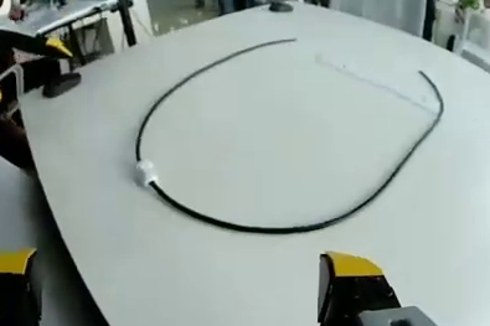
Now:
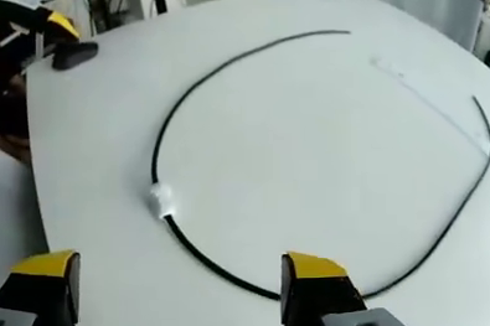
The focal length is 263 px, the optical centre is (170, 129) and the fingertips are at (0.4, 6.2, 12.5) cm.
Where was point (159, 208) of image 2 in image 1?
[144, 177]
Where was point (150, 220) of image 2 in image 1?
[138, 188]
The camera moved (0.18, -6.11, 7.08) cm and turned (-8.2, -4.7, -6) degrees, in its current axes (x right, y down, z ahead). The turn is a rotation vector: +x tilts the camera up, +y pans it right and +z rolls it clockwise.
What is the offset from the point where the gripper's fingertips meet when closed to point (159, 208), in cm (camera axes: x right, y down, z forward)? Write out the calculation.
Match in image 1: (144, 177)
Lens distortion: small
With the camera's turn undone = (144, 177) rotated by (8.2, 4.7, 6) degrees = (163, 137)
Disparity in y = 137 − 208 = -71 px
Pixels from centre = 137 − 129 = 8 px
Depth = (focal length × move down − pixels from centre × move ahead) / disparity = (263 × (-6.11) − 8 × 7.08) / (-71) = (-1606.93 − 56.64) / (-71) = -1663.57 / (-71) = 23.4 cm
Right of the camera ≈ -1.0 cm
Down from the camera ≈ 7.4 cm
From the fingertips = (right, down, depth) − fingertips = (-1.0, 7.4, 23.4) − (0.4, 6.2, 12.5) = (-1.4, 1.2, 10.9) cm
Between the fingers? no
